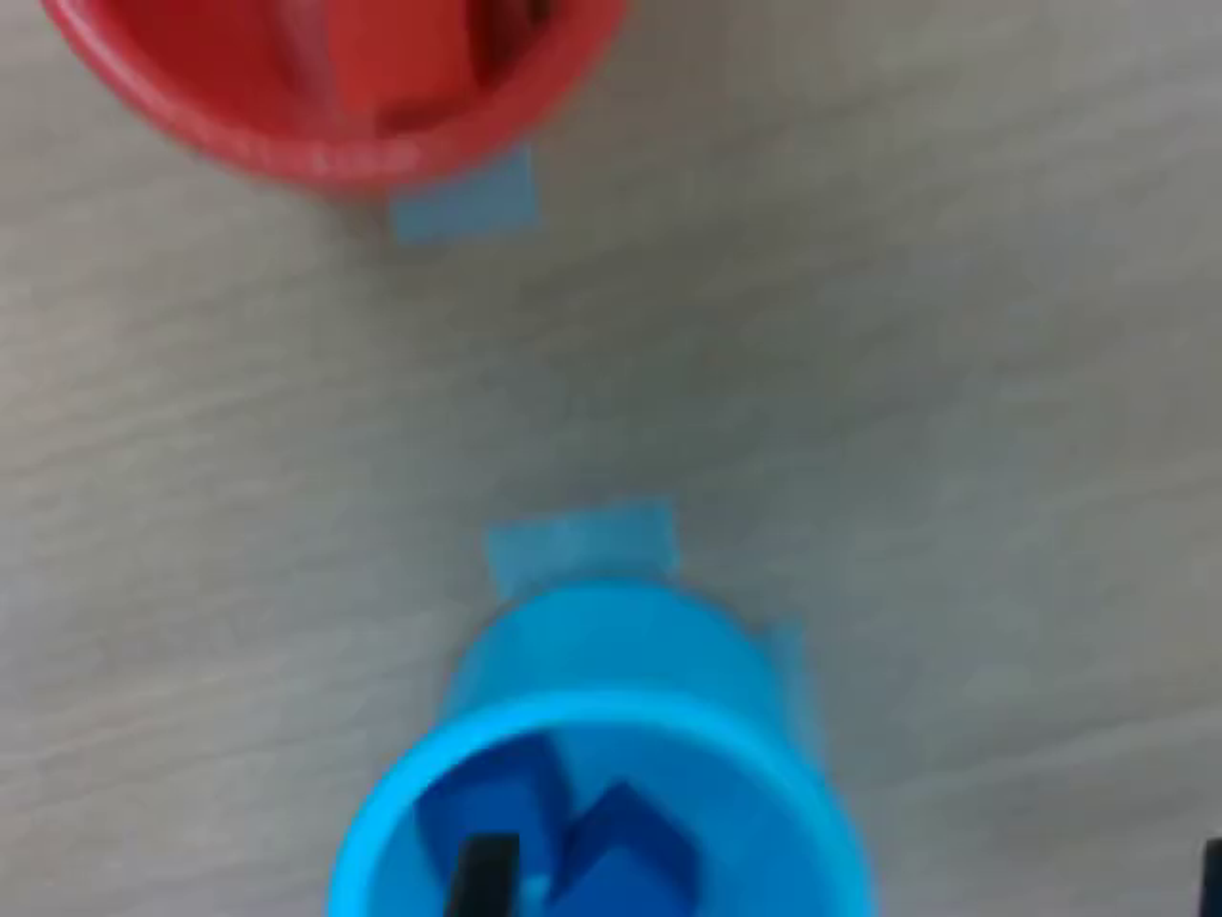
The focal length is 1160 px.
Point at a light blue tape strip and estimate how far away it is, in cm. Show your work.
Location: (625, 535)
Edges: (489, 563), (674, 534)
Apparent size = √((674 - 489)² + (563 - 534)²) = 187 px
Physical size ≈ 4.4 cm
Depth = focal length × physical size / apparent size = 1160 × 4.4 / 187 = 27.3 cm
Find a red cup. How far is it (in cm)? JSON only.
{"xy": [231, 75], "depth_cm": 20.8}
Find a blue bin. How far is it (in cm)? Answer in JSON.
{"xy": [652, 692], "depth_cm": 20.5}
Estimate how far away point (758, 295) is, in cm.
25.3
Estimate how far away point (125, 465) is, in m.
0.269
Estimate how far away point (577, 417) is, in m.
0.263
